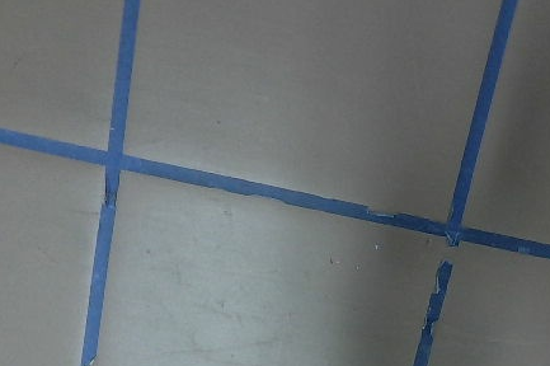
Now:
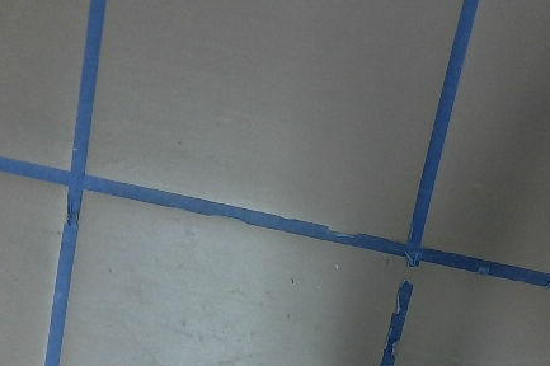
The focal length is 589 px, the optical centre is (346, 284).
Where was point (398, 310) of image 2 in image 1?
[437, 290]
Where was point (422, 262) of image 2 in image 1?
[462, 242]
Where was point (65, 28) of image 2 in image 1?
[101, 3]
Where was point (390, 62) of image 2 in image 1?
[433, 37]
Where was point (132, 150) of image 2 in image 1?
[170, 129]
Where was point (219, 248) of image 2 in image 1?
[257, 228]
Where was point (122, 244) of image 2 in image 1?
[160, 225]
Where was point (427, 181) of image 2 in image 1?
[469, 159]
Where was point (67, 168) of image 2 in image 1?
[104, 148]
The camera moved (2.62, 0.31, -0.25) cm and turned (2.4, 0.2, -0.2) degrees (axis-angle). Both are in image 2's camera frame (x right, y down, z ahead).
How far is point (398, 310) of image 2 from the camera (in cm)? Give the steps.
In image 1: (437, 290)
Lens distortion: small
With the camera's turn undone = (437, 290) rotated by (-2.4, -0.2, 0.2) degrees = (435, 315)
Parallax in x = 435 - 398 = 37 px
Pixels from centre = 435 - 346 = 89 px
Depth = (focal length * move right - pixels from centre * move ahead) / parallax = (589 * 2.62 - 89 * (-0.25)) / 37 = (1543.18 - (-22.25)) / 37 = 1565.43 / 37 = 42.3 cm
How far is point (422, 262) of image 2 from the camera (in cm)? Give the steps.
In image 1: (462, 242)
Lens distortion: small
With the camera's turn undone = (462, 242) rotated by (-2.4, -0.2, 0.2) degrees = (460, 267)
Parallax in x = 460 - 422 = 38 px
Pixels from centre = 460 - 346 = 114 px
Depth = (focal length * move right - pixels from centre * move ahead) / parallax = (589 * 2.62 - 114 * (-0.25)) / 38 = (1543.18 - (-28.5)) / 38 = 1571.68 / 38 = 41.4 cm
